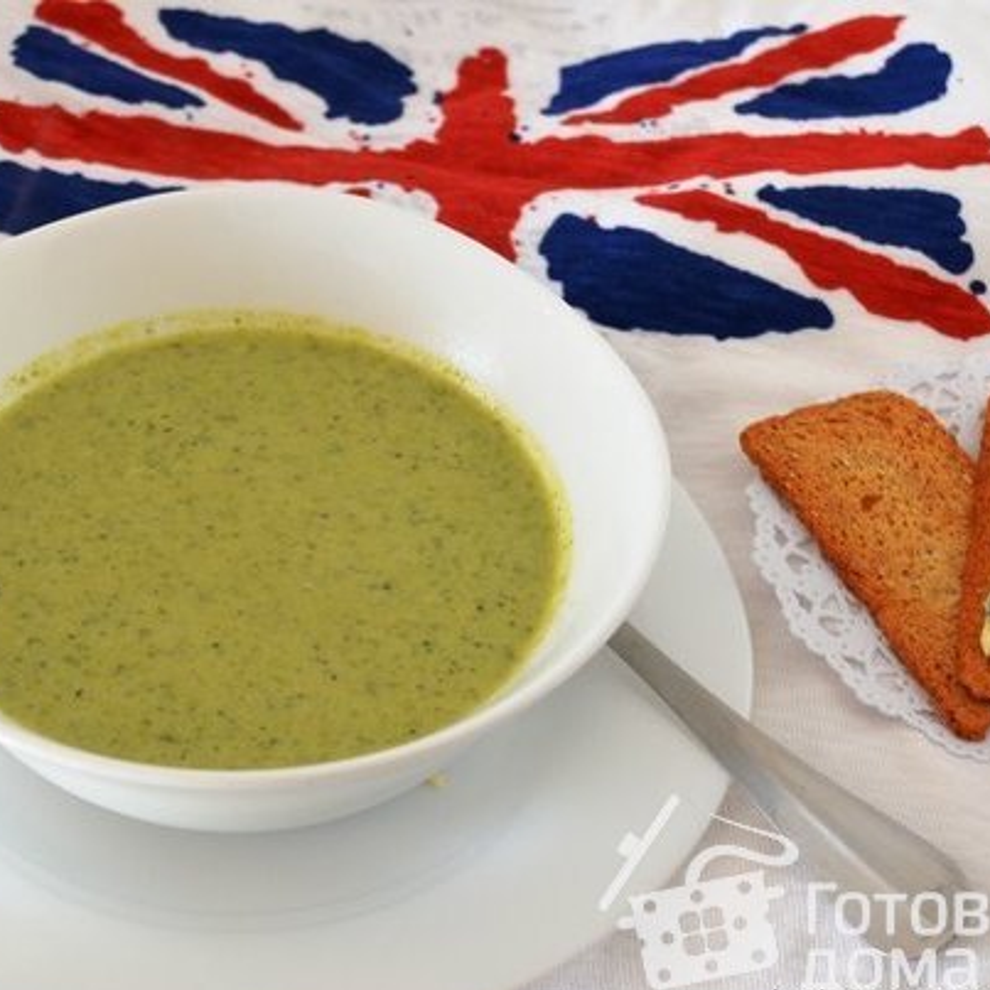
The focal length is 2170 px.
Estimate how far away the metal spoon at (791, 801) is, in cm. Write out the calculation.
Opposite edges: (608, 643), (955, 897)
Real size parallel to the image plane ≈ 9.0 cm
Size in pixels = √((955 − 608)² + (897 − 643)²) = 430 px
Depth = focal length × real size ÷ size in pixels = 2170 × 9.0 ÷ 430 = 45.4 cm
